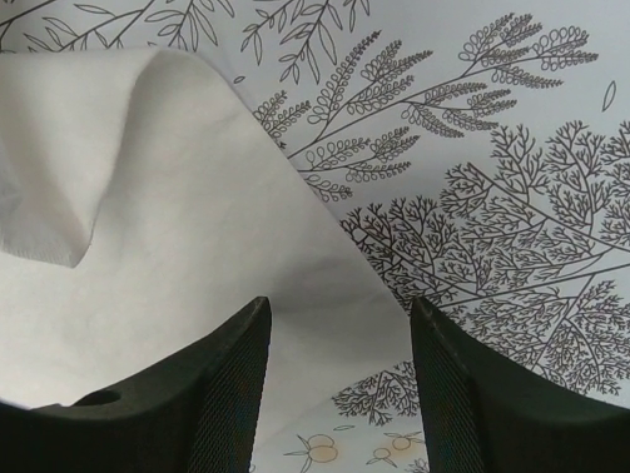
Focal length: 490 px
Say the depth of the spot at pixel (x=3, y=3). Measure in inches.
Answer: 5.0 inches
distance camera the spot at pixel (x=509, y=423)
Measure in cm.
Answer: 5.9 centimeters
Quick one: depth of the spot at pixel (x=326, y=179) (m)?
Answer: 0.139 meters
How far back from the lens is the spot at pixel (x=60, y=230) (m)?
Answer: 0.126 meters
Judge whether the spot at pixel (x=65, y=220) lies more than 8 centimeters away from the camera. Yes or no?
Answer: Yes
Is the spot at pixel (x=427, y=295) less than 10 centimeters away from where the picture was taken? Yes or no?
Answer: No
